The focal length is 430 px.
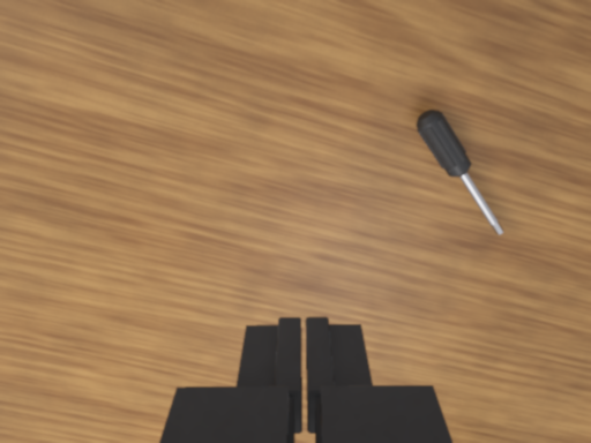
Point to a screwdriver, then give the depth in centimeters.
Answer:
(453, 157), 25.7 centimeters

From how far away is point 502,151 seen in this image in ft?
0.89

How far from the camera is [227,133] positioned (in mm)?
265

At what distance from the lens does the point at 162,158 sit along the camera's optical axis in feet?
0.90

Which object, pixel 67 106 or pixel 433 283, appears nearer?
pixel 67 106

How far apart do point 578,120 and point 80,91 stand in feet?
0.98

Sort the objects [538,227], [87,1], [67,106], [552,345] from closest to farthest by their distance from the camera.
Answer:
[87,1], [67,106], [538,227], [552,345]

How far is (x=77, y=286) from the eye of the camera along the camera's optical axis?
32.2 cm

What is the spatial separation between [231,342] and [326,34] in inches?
9.44

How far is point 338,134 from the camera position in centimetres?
26.6

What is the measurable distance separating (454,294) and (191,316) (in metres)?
0.20

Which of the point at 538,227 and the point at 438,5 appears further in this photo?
the point at 538,227

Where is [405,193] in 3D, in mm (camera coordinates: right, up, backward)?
(73, 19, -286)

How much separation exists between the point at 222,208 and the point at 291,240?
0.05m

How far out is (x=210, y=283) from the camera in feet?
1.05

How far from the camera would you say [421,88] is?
0.829 feet

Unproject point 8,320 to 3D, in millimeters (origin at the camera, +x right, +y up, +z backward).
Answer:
(-224, -77, -337)

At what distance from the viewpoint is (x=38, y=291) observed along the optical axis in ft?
1.06
